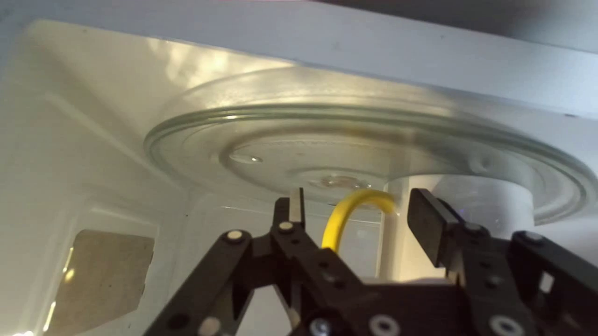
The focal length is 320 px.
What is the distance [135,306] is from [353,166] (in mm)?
195

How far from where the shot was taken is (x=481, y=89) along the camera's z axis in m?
0.11

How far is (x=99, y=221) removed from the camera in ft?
0.57

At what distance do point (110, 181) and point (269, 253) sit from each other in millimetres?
114

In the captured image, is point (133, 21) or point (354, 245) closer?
point (133, 21)

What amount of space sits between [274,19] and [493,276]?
0.11 meters

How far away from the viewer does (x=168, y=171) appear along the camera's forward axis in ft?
0.78

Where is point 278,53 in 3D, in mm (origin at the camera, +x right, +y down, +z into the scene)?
(-5, -39, 111)

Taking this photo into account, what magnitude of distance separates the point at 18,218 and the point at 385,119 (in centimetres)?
14.1

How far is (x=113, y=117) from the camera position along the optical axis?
16.5 cm

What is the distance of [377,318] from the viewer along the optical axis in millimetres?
72

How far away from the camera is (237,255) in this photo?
10.6 cm

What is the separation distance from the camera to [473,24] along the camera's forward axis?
135mm

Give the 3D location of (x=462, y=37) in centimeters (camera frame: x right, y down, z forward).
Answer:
(6.2, -4.8, 11.9)

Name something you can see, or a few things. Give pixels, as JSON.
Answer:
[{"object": "yellow handle", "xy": [343, 207]}]

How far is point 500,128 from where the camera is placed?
0.382 ft

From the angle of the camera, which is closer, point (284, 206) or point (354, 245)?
point (284, 206)

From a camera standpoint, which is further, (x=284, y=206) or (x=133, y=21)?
(x=284, y=206)
